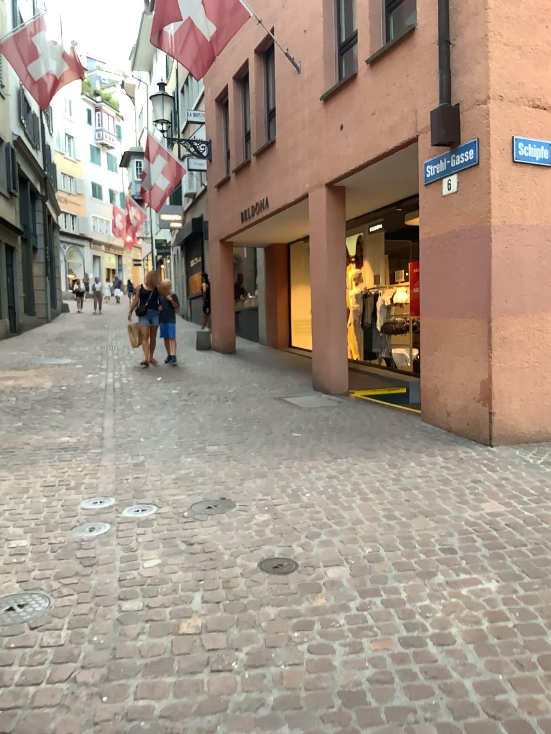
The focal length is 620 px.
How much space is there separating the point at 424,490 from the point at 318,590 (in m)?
1.52

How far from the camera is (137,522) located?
3.53 m

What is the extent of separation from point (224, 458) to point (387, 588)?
233 centimetres

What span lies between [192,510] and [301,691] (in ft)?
5.94

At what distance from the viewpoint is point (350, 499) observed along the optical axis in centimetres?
385

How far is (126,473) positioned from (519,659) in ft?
9.85

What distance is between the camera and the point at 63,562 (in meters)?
3.01

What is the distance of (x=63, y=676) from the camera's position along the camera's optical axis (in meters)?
2.11

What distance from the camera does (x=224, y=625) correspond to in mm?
2414

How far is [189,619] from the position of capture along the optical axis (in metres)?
2.47

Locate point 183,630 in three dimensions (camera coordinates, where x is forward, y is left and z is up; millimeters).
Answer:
(2383, 350, -1051)

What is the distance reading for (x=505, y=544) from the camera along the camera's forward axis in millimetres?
3082

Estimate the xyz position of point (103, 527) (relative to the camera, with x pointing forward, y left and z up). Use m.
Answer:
(3.44, 0.95, -0.94)

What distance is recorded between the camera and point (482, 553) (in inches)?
118

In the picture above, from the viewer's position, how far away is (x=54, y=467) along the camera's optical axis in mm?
4516

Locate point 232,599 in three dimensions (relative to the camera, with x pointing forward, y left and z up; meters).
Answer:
(2.62, 0.18, -1.02)
